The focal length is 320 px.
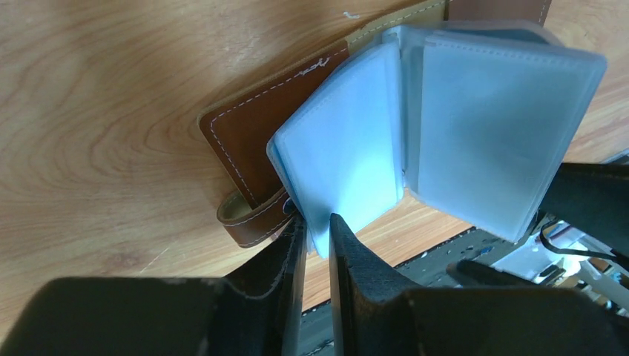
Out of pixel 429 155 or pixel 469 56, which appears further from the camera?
pixel 429 155

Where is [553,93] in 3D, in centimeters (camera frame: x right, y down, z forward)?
(7.0, -2.6, 9.5)

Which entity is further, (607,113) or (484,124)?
(607,113)

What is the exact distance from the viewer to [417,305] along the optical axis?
1.25 inches

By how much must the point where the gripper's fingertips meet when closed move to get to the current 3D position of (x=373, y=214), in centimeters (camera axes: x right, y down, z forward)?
(2.9, 0.0, 1.5)

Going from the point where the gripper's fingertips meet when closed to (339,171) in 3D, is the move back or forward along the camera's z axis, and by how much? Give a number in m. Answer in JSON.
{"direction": "back", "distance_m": 0.019}

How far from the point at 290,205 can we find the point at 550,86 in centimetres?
9.7

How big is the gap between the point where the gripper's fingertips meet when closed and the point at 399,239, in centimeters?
11.4

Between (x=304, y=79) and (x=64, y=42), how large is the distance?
67 mm

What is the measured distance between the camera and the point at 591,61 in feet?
0.28

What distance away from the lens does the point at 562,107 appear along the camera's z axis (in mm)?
96

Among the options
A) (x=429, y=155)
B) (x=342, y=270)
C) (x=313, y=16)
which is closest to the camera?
(x=342, y=270)

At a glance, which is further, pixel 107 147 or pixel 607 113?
pixel 607 113

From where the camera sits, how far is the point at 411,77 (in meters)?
0.12

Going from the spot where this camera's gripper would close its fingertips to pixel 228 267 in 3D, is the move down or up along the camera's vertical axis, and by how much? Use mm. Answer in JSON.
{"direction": "down", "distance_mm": 26}

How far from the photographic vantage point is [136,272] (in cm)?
13.2

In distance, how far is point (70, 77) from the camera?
82 millimetres

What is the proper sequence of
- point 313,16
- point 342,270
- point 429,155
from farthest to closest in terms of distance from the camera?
point 429,155, point 313,16, point 342,270

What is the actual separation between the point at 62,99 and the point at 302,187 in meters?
0.08

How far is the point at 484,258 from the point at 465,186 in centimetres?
29.1

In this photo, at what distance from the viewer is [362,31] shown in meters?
0.12

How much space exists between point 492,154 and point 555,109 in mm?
30

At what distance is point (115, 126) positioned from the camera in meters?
0.09

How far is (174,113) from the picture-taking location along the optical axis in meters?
0.10

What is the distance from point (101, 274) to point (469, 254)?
34.1 cm

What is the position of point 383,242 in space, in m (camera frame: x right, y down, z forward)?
(0.046, 0.045, 0.233)

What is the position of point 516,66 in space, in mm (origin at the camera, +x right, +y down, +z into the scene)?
(60, -35, 97)
